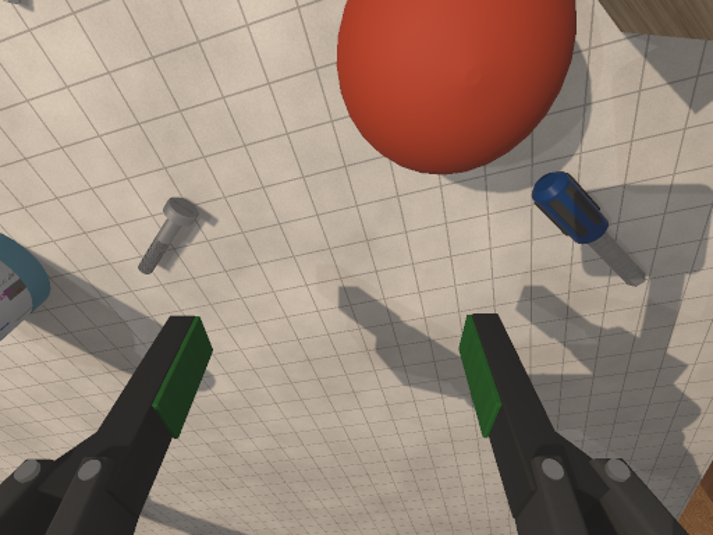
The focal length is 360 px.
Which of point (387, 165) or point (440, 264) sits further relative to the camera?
point (440, 264)

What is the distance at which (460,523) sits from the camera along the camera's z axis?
41.0cm

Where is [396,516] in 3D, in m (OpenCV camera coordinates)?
(0.044, 0.277, 0.404)

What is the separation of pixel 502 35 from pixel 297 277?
0.159 meters

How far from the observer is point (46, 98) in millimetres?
160

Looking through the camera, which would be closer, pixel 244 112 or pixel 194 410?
pixel 244 112

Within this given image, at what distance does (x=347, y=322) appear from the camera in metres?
0.233

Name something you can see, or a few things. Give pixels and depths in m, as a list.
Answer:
- ball (451,75): 0.087 m
- screwdriver (584,222): 0.167 m
- bolt (177,218): 0.175 m

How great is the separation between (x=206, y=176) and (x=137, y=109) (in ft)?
0.128

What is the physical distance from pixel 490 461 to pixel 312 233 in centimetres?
27.8

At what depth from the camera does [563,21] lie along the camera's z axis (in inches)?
3.48

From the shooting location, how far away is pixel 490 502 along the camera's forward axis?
377 millimetres

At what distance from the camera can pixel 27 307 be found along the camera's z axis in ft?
0.681

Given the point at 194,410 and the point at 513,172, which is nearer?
the point at 513,172

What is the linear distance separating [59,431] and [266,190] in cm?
31.7

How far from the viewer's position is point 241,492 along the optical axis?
0.381m

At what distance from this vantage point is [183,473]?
1.179 feet

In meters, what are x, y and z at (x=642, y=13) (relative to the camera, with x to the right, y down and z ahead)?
(0.093, -0.083, 0.118)
